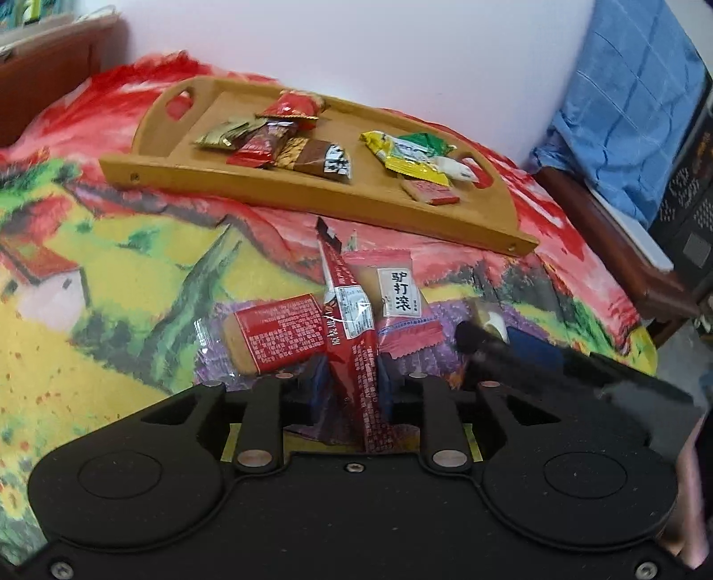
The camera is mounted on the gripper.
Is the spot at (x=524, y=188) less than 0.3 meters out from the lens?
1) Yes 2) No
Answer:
2)
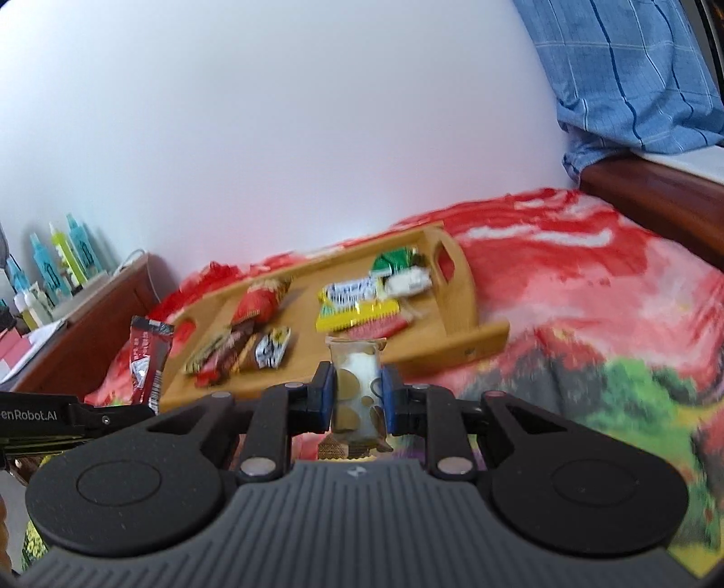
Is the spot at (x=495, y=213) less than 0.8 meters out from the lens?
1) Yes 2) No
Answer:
1)
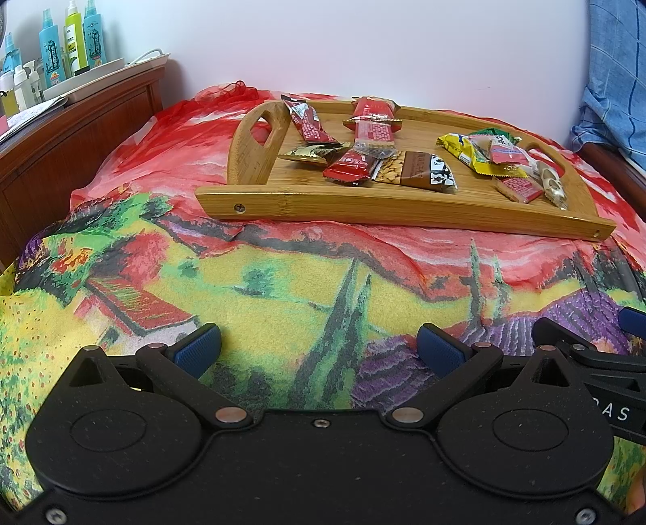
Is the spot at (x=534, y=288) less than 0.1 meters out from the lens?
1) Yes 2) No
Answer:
2)
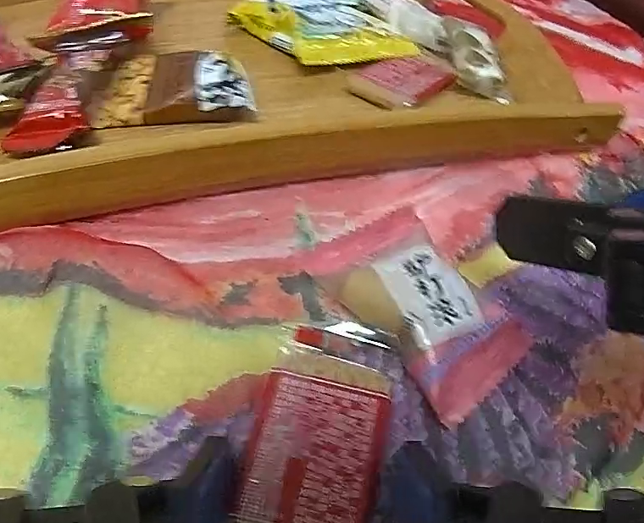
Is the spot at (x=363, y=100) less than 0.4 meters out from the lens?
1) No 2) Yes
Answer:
2)
